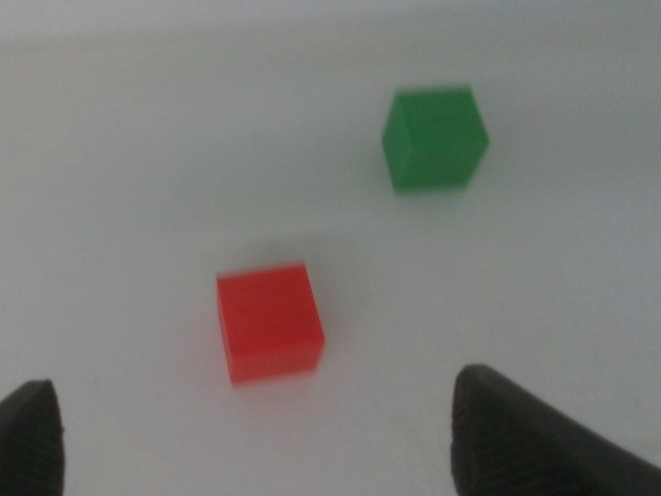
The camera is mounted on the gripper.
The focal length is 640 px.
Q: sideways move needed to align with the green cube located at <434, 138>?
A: Right 11.8 centimetres.
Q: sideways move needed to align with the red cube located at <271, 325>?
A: Right 1.1 centimetres.
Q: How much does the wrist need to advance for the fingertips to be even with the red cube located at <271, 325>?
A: 19.5 centimetres.
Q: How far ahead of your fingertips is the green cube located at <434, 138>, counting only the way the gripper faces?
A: 30.4 centimetres.
